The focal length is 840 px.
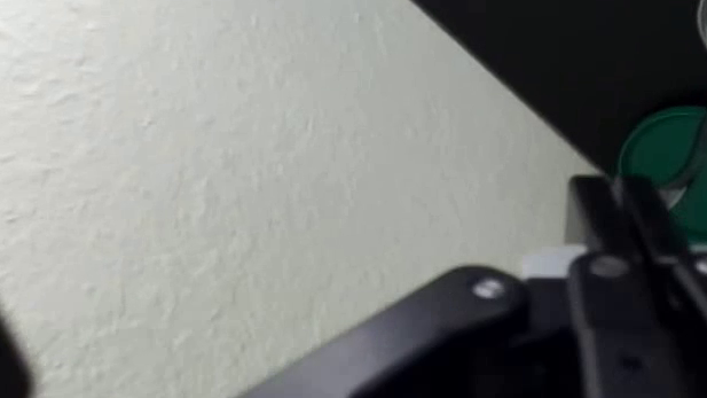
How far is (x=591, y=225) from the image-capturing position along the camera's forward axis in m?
0.14

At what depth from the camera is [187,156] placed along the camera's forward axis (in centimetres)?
32.3

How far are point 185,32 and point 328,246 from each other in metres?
0.10

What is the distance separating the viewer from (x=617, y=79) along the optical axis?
0.42 meters

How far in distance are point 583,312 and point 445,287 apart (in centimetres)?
2.0

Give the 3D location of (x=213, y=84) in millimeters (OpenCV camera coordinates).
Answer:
(-56, -47, 346)

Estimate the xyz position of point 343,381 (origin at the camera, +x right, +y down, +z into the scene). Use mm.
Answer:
(-1, 21, 101)

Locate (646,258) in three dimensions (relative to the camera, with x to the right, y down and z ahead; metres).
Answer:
(0.047, 0.010, 0.131)

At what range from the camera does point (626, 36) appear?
1.330ft

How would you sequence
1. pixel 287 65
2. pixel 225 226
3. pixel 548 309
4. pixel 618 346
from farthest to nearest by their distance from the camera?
pixel 287 65 → pixel 225 226 → pixel 548 309 → pixel 618 346

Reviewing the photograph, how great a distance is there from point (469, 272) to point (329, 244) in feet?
0.72

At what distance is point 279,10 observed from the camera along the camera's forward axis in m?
0.39

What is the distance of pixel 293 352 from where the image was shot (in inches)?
12.15

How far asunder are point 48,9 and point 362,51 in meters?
0.14

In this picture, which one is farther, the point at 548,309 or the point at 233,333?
the point at 233,333

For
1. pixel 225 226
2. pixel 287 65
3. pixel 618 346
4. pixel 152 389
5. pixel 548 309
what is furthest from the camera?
pixel 287 65

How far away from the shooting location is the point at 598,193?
6.04 inches

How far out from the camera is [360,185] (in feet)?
1.19

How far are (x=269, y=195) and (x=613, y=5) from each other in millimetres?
196

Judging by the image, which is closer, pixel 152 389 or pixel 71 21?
pixel 152 389

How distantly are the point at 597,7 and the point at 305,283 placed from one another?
0.669 ft

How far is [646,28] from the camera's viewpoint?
39.7cm

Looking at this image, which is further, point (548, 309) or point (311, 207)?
point (311, 207)
